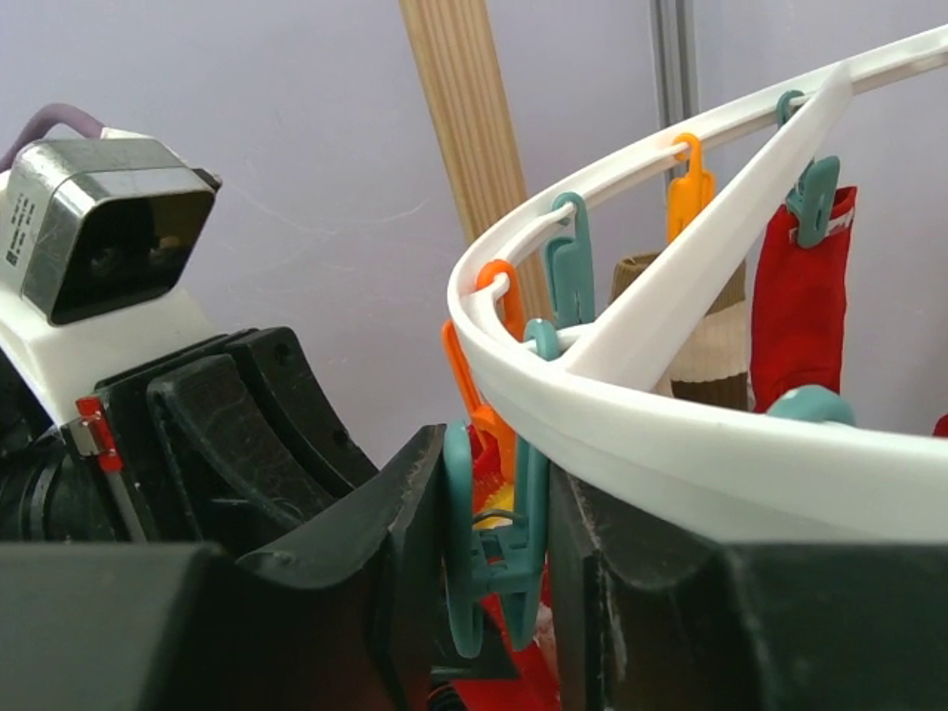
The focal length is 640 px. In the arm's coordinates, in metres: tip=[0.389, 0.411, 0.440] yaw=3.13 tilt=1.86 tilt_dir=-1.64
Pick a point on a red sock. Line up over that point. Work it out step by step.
Red sock: at (797, 292)
Spot straight below the gripper: (491, 441)
Offset right in the image ≈ 0.100 m
Offset up in the image ≈ 0.077 m
Image right, in the arm's axes = (cos(yaw), sin(yaw)) = (cos(3.13), sin(3.13)) = (-1.000, 0.012)
Image up, in the arm's axes = (-sin(yaw), cos(yaw)) = (-0.012, -1.000)
Move = offset right × image right + offset up × image up = 0.100 × (-1.000, 0.012) + 0.077 × (-0.012, -1.000) = (-0.101, -0.076) m
Goal = tip + move = (0.389, 0.411) + (-0.101, -0.076) = (0.288, 0.335) m
Length of the move = √((-0.101)² + (-0.076)²) = 0.126 m
Lined up already (within 0.02 m)? 0.126 ≥ 0.02, so no
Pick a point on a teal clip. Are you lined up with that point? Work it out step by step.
Teal clip: at (492, 556)
Spot straight below the gripper: (491, 441)
Offset right in the image ≈ -0.001 m
Offset up in the image ≈ -0.026 m
Image right, in the arm's axes = (cos(yaw), sin(yaw)) = (cos(3.13), sin(3.13)) = (-1.000, 0.012)
Image up, in the arm's axes = (-sin(yaw), cos(yaw)) = (-0.012, -1.000)
Move = offset right × image right + offset up × image up = -0.001 × (-1.000, 0.012) + (-0.026) × (-0.012, -1.000) = (0.001, 0.026) m
Goal = tip + move = (0.389, 0.411) + (0.001, 0.026) = (0.390, 0.437) m
Length of the move = √(0.001² + 0.026²) = 0.026 m
Lined up (within 0.02 m)? 0.026 ≥ 0.02, so no
